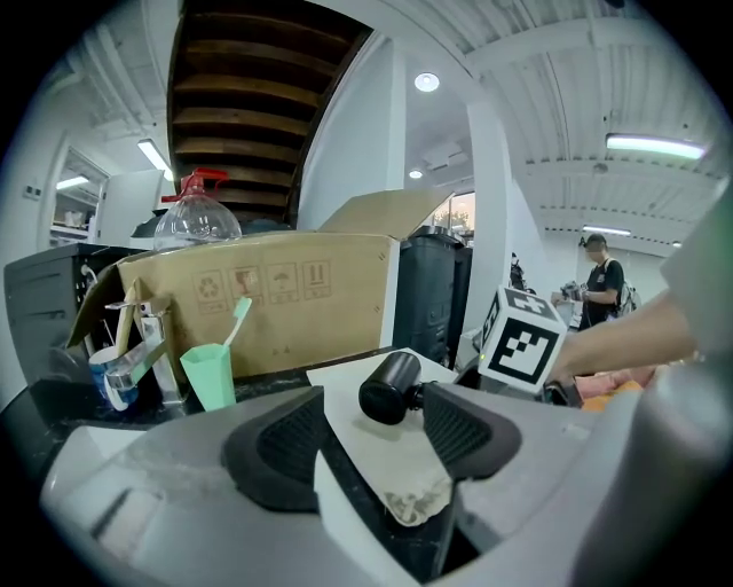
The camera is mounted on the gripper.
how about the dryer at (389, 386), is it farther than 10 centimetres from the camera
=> yes
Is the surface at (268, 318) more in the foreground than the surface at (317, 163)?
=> yes
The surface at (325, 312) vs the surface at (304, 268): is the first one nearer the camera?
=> no
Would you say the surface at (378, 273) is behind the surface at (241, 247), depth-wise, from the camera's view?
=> yes
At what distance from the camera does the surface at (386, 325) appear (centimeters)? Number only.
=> 74.0
